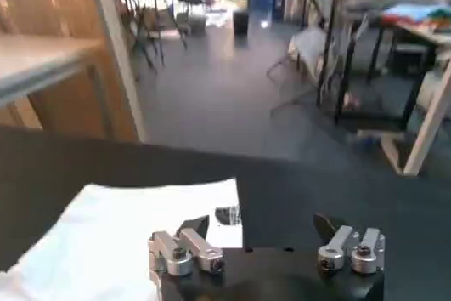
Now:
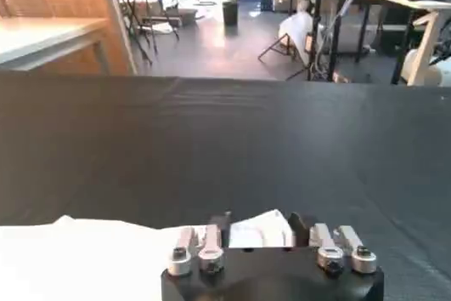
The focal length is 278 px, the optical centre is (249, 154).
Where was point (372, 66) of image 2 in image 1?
[384, 88]
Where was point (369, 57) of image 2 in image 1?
[381, 77]
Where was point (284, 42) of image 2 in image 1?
[294, 58]
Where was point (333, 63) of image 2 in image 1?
[344, 87]
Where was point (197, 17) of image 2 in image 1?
[207, 25]
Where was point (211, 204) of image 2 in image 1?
out of view
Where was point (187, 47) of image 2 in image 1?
[194, 57]
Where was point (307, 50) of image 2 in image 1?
[318, 70]
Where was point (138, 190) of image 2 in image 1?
out of view
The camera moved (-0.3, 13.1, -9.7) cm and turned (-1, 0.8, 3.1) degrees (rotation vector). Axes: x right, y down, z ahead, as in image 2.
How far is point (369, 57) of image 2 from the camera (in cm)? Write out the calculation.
In image 1: (381, 77)
Lens distortion: small
Without the rotation = (381, 77) rotated by (1, -0.8, -3.1) degrees = (372, 65)
Disparity in y = 65 − 57 = 8 px, too small to triangulate
Depth by eye ≈ 320.6 cm
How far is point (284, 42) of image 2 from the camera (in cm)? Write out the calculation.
In image 1: (294, 58)
Lens distortion: small
Without the rotation = (294, 58) rotated by (1, -0.8, -3.1) degrees = (285, 51)
Disparity in y = 51 − 42 = 9 px, too small to triangulate
Depth by eye ≈ 335.8 cm
